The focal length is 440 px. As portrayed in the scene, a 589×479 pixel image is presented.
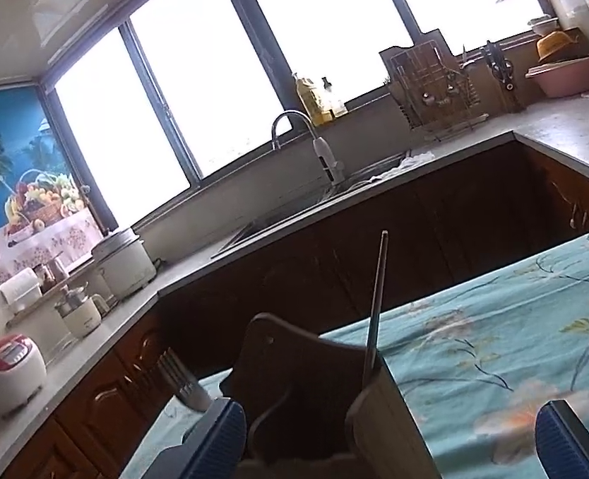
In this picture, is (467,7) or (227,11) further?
(227,11)

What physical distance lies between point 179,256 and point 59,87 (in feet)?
4.462

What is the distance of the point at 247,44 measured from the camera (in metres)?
2.016

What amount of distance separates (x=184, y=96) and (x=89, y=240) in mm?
948

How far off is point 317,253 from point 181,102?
1.273m

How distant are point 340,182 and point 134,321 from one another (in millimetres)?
965

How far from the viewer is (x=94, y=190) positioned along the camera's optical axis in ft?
7.928

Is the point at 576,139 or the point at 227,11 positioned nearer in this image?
the point at 576,139

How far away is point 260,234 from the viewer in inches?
61.39

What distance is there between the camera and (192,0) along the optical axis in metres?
2.000

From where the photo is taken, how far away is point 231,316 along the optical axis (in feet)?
5.335

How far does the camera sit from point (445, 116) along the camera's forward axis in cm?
155.4

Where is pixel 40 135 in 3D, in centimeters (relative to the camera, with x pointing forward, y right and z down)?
(220.5, -152.1, -63.3)

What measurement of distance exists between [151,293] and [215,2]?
1.440 metres

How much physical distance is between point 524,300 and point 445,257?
0.949m

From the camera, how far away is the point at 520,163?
119.7 cm

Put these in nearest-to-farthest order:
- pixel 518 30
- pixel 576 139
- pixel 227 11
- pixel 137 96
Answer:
pixel 576 139
pixel 518 30
pixel 227 11
pixel 137 96

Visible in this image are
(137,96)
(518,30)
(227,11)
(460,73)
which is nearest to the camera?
(460,73)

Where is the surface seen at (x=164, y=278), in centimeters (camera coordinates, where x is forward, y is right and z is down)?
(189.6, -59.0, 16.2)

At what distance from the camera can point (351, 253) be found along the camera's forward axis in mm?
1438

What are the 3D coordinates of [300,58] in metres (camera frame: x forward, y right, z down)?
(1.974, -0.003, -0.864)

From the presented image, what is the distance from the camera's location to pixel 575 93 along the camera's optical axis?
129.9cm

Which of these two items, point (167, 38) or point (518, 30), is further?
point (167, 38)
